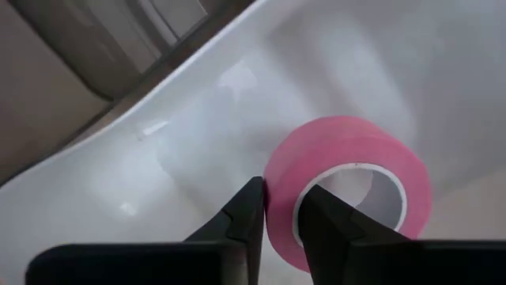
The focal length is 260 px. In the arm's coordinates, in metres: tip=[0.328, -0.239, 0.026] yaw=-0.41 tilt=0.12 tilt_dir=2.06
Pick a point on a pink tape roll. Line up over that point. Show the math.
Pink tape roll: at (347, 142)
Where the gripper would land: (282, 186)
Offset right in the image ~ 0.021 m
Offset up in the image ~ 0.024 m
Image right, in the arm's axes = (cos(yaw), sin(yaw)) = (cos(-0.41), sin(-0.41)) = (0.917, -0.399)
Image up, in the arm's axes = (-sin(yaw), cos(yaw)) = (0.399, 0.917)
Move = offset right * image right + offset up * image up = 0.021 * (0.917, -0.399) + 0.024 * (0.399, 0.917) = (0.029, 0.014) m
New position = tip + move = (0.328, -0.239) + (0.029, 0.014) = (0.357, -0.225) m
Distance to move = sqrt(0.029**2 + 0.014**2) = 0.032 m
Lined up to begin with (within 0.02 m)? 0.032 >= 0.02, so no
